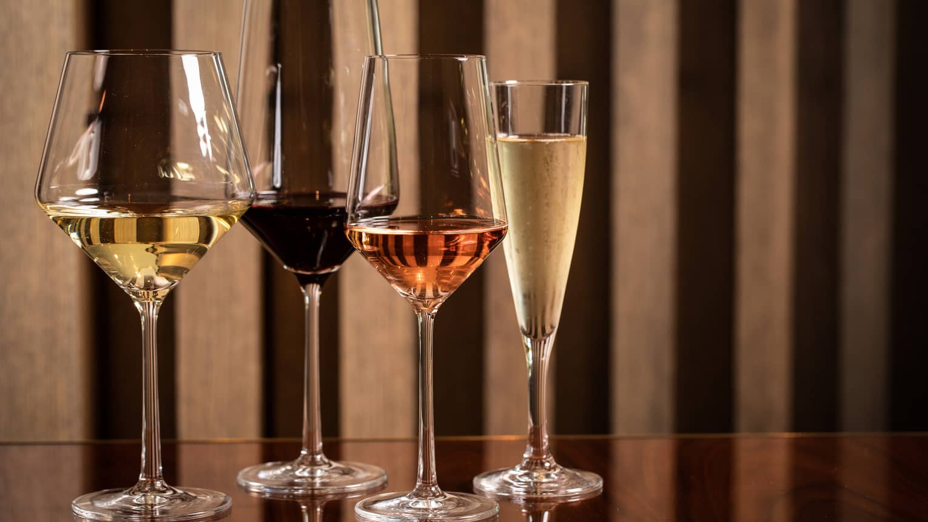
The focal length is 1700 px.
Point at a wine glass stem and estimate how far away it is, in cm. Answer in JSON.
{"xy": [150, 401], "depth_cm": 79.4}
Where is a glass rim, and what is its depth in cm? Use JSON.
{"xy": [142, 53], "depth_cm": 78.0}
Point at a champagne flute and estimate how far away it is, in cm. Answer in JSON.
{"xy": [540, 259], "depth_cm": 88.5}
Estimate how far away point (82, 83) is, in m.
0.778
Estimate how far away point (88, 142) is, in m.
0.774
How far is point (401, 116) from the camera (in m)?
0.769
